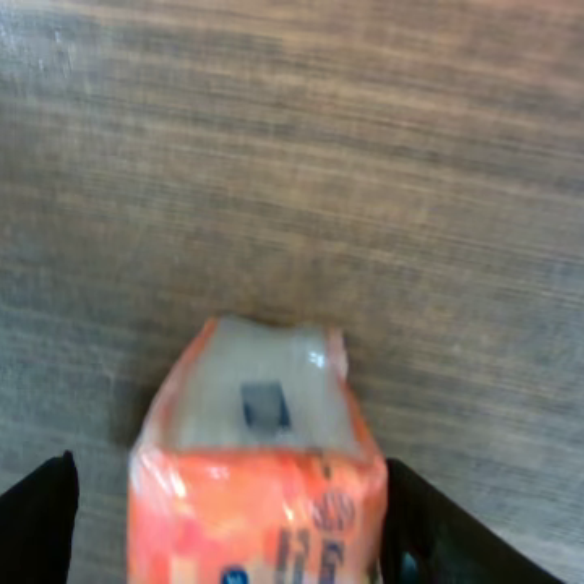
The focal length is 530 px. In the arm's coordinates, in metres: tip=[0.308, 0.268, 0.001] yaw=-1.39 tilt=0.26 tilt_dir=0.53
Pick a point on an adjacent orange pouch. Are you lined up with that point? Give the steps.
Adjacent orange pouch: at (257, 464)
Where the gripper would land: (230, 452)
Error right in the image ≈ 0.007 m
Error up in the image ≈ 0.024 m (measured parallel to the ground, though from here the point appears below the landing spot)
Image right, in the arm's axes = (cos(yaw), sin(yaw)) = (cos(-1.39), sin(-1.39)) = (0.180, -0.984)
Image up, in the arm's axes = (-sin(yaw), cos(yaw)) = (0.984, 0.180)
Move = error right × image right + error up × image up = 0.007 × (0.180, -0.984) + 0.024 × (0.984, 0.180) = (0.025, -0.003) m
Target = tip + move = (0.308, 0.268) + (0.025, -0.003) = (0.333, 0.265) m
Length of the move = √(0.025² + (-0.003)²) = 0.025 m
Lined up (within 0.02 m)? 0.025 ≥ 0.02, so no
